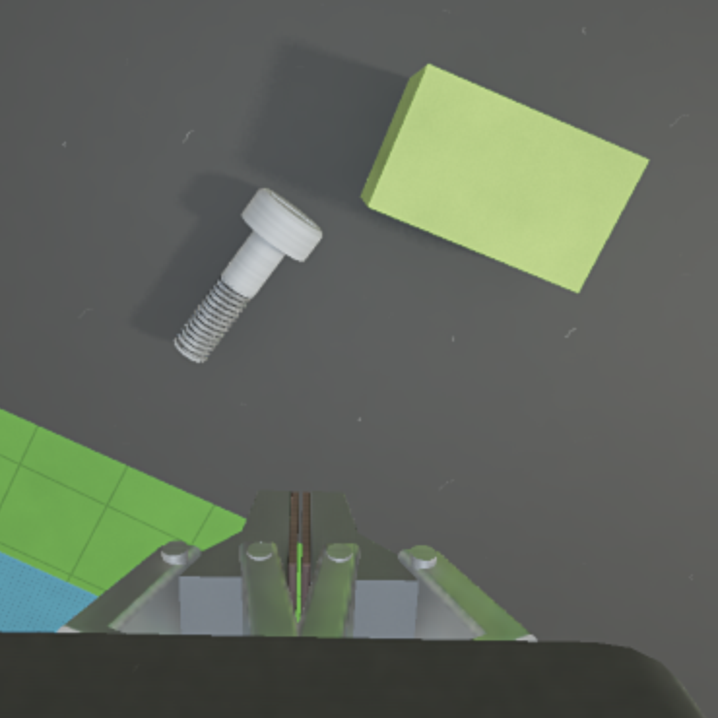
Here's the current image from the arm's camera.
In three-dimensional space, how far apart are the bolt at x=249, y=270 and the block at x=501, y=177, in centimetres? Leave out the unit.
10
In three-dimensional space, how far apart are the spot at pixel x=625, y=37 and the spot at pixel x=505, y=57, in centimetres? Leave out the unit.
5
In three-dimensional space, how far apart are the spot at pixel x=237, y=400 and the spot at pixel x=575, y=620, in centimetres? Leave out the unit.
20
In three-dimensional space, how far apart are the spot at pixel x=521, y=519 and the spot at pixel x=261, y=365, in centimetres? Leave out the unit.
14
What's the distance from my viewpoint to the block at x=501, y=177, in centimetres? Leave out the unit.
21
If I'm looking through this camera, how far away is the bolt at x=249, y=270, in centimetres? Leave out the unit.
23
